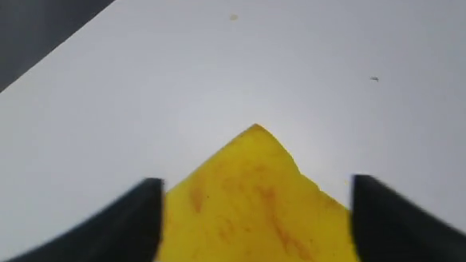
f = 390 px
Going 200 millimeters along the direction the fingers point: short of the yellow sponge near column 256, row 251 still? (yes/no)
No.
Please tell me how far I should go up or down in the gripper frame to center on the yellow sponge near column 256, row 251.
Down 74 millimeters.
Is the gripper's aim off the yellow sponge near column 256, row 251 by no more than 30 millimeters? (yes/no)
No.
